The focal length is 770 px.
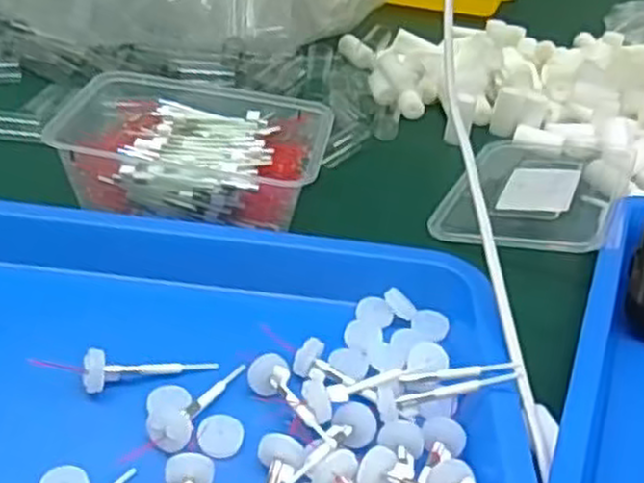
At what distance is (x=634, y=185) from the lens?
0.587 meters

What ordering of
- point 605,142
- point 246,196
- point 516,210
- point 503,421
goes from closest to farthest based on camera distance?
point 503,421 < point 246,196 < point 516,210 < point 605,142

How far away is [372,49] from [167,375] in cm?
45.4

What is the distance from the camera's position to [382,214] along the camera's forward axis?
0.545 metres

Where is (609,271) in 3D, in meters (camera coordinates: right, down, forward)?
(0.171, 0.018, 0.462)

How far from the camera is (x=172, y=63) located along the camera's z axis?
26.94 inches

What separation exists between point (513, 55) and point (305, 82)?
205 millimetres

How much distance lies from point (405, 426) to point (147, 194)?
0.220 meters

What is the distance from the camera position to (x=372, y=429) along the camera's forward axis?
362 mm

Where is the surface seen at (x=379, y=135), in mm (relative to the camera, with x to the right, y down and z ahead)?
(47, -87, 634)

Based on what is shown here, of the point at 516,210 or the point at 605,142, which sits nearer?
the point at 516,210

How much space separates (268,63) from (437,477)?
44.9cm

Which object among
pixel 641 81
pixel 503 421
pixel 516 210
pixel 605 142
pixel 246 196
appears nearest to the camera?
pixel 503 421

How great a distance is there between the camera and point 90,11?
65.2 centimetres

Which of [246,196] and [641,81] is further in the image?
[641,81]

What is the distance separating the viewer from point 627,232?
49.9 centimetres

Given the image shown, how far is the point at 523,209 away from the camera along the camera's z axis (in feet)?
1.773

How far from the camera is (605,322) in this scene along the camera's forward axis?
0.423m

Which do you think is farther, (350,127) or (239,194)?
(350,127)

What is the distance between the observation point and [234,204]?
0.481m

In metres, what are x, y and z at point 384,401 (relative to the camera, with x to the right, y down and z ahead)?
(0.030, 0.077, 0.370)

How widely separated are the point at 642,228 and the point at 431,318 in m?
0.168

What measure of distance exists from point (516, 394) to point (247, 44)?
0.441m
